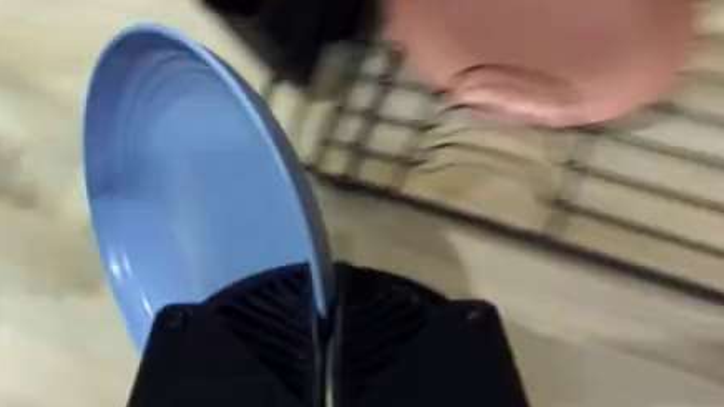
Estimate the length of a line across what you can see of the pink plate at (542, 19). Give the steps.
Actual size ≈ 17.4 cm
Edge pixels: (387, 29), (691, 29)
Size in the image = 691 − 387 = 304 px
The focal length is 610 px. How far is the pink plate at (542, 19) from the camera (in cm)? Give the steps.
Distance = focal length × actual size / size in the image = 610 × 17.4 / 304 = 34.9 cm
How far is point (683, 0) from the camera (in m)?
0.309
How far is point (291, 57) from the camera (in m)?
0.399
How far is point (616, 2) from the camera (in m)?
0.338
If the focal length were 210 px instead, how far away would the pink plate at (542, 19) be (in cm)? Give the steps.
Distance = focal length × actual size / size in the image = 210 × 17.4 / 304 = 12.0 cm
